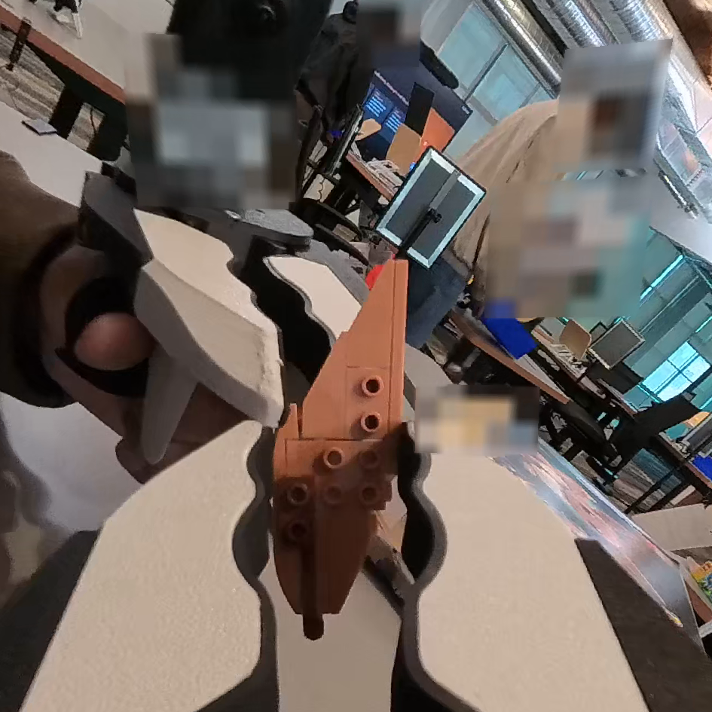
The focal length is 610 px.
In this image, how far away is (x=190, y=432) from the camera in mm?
197

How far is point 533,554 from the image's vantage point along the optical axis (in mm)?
88

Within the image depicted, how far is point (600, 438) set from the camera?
4040 millimetres

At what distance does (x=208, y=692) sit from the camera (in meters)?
0.06

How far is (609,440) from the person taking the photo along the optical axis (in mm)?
4141
